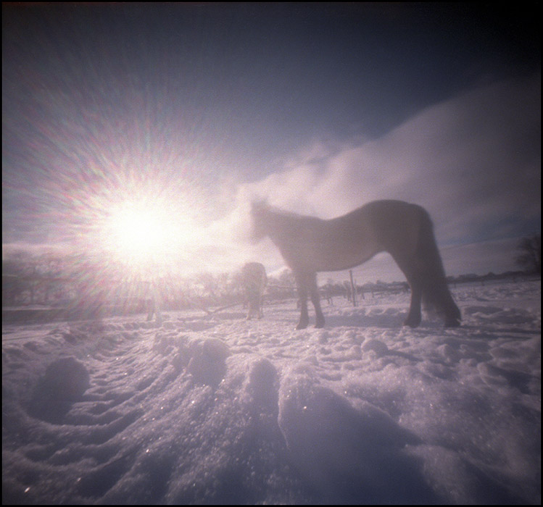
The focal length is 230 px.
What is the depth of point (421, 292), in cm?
239.2
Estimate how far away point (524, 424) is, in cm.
134.5
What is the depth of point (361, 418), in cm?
153.2
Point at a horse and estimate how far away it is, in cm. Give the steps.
Position in the image: (358, 248)
Opposite edges: (252, 227), (444, 270)
Span in the image = sqrt((444 - 252)^2 + (270 - 227)^2) = 197 px
Physical span ≈ 220.0 cm
Distance from the camera = focal length * physical span / span in the image = 230 * 220.0 / 197 = 256.9 cm
